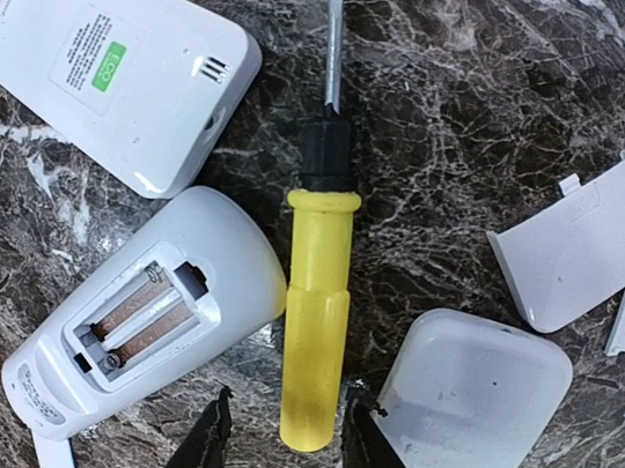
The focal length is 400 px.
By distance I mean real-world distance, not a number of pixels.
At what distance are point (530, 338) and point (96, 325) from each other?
133 mm

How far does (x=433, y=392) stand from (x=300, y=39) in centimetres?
10.6

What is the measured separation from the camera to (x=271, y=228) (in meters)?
0.117

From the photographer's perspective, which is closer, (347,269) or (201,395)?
(347,269)

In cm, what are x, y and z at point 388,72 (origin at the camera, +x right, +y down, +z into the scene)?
(2.2, -4.5, 10.5)

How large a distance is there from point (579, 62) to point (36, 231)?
20.2 cm

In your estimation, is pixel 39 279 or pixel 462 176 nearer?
pixel 462 176

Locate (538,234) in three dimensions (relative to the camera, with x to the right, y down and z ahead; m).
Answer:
(0.062, 0.001, 0.096)

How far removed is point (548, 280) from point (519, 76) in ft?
0.192

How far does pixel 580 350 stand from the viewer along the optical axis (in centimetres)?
10.9

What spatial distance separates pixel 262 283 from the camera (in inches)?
4.09

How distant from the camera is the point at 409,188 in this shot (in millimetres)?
109

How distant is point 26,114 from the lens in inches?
4.85

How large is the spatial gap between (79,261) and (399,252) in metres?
0.113

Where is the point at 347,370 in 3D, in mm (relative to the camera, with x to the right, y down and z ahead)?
(12, 43, 121)

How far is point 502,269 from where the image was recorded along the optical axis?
106 millimetres

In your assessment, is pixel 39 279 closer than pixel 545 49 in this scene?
No

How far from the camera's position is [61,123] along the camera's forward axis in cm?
10.3

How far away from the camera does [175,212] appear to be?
103mm

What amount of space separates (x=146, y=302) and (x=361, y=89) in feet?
0.284

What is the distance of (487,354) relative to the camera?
97mm
